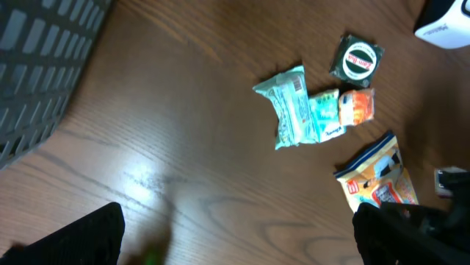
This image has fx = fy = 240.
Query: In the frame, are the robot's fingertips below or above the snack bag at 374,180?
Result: below
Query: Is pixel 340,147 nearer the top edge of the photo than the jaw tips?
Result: yes
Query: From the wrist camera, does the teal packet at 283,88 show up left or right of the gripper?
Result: right
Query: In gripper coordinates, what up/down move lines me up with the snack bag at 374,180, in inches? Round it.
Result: down 7
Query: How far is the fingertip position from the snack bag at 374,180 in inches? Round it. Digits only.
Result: 16
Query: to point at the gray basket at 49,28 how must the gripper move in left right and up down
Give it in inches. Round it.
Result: left 6 / up 3
